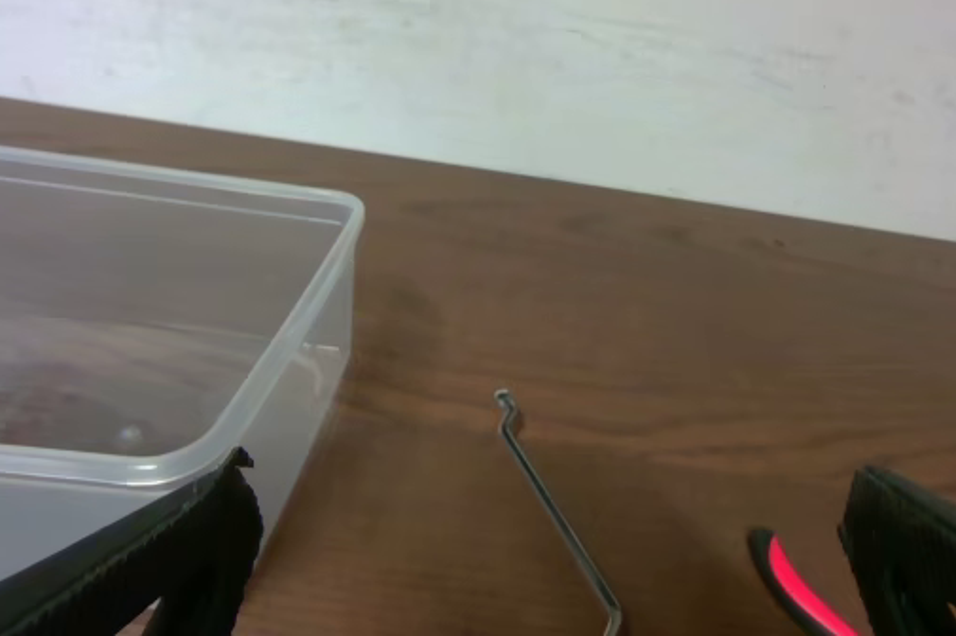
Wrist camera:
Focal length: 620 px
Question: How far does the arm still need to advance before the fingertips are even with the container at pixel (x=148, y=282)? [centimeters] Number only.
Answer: 24.0

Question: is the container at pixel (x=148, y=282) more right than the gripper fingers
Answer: No.

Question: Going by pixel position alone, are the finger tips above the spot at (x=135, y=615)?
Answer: Yes.

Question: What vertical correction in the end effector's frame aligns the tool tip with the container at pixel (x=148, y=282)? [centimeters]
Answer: down 6.6

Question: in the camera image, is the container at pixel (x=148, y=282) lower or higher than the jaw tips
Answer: Higher.

